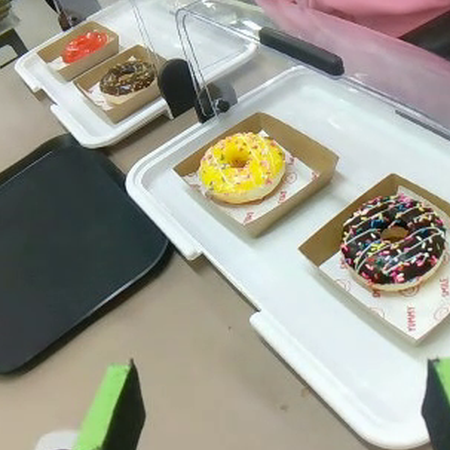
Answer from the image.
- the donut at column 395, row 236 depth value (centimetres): 44.7
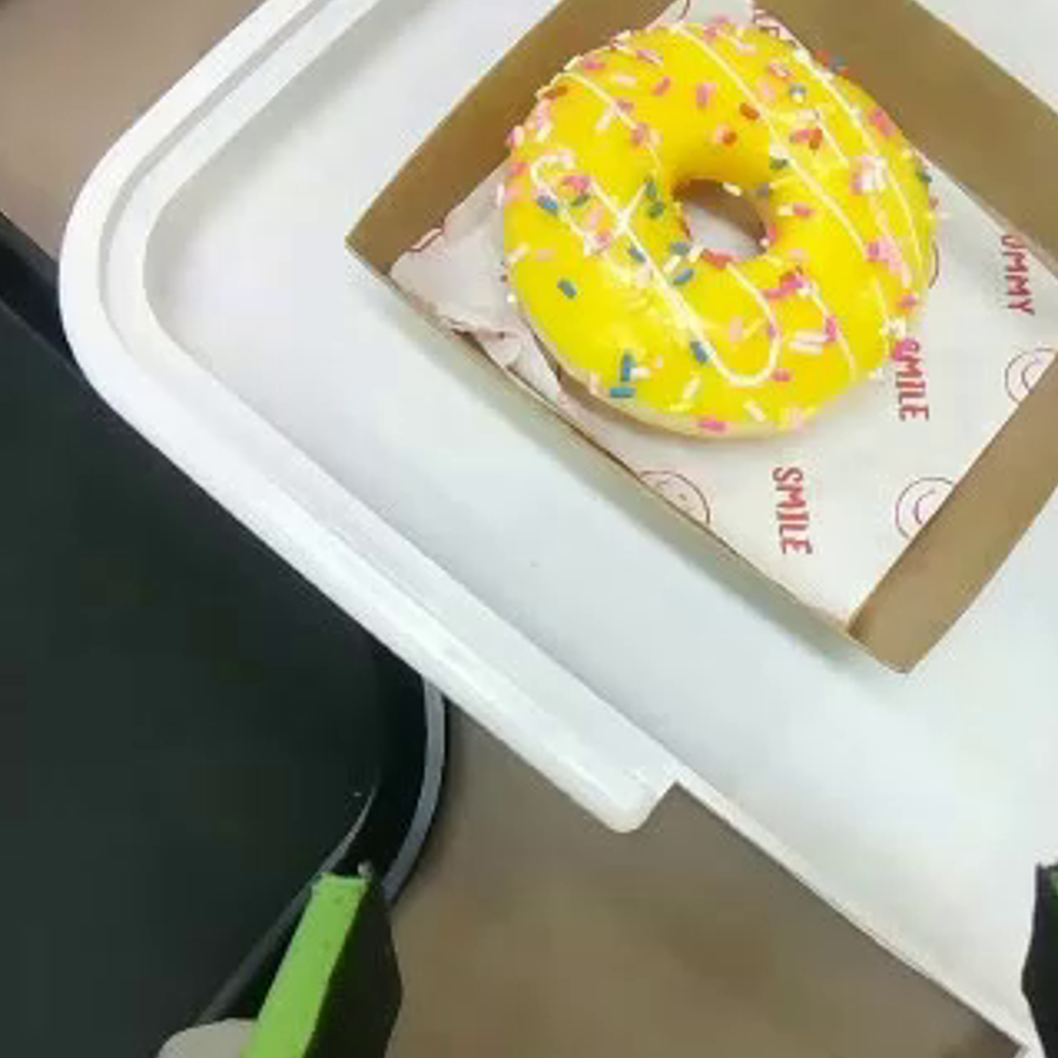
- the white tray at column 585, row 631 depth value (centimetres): 24.5
